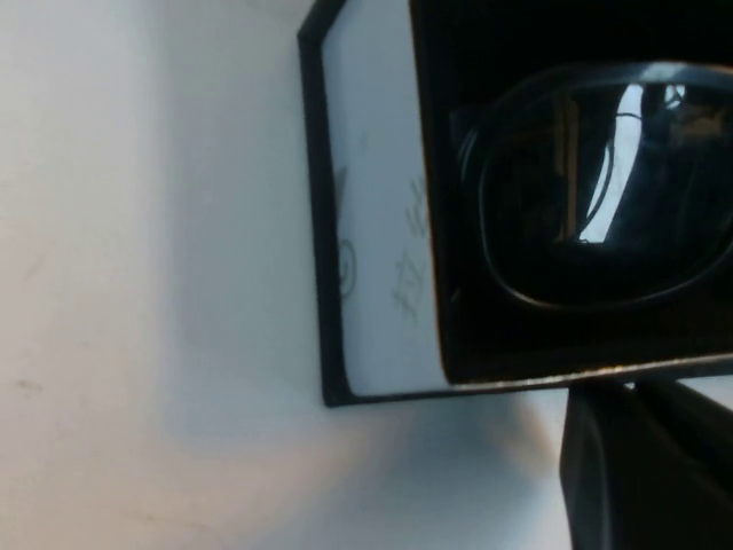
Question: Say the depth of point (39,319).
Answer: Roughly 10.7 cm

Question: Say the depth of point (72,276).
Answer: Roughly 11.0 cm

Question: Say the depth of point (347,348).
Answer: Roughly 11.9 cm

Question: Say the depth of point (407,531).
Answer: Roughly 11.8 cm

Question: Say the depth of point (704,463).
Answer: Roughly 8.3 cm

